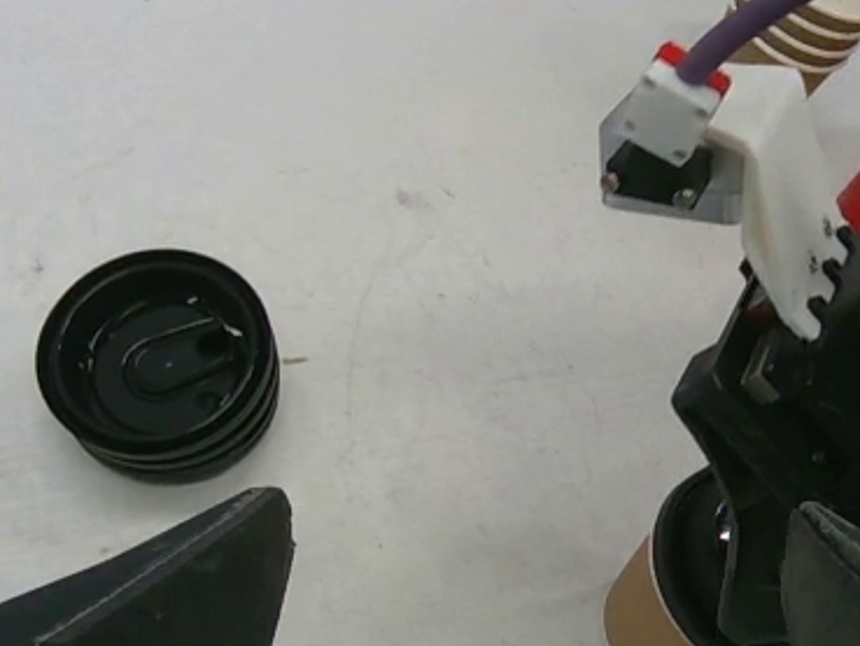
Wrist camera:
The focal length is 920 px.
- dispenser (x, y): No dispenser in view.
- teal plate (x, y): No teal plate visible.
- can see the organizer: No.
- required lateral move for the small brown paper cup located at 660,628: Right.
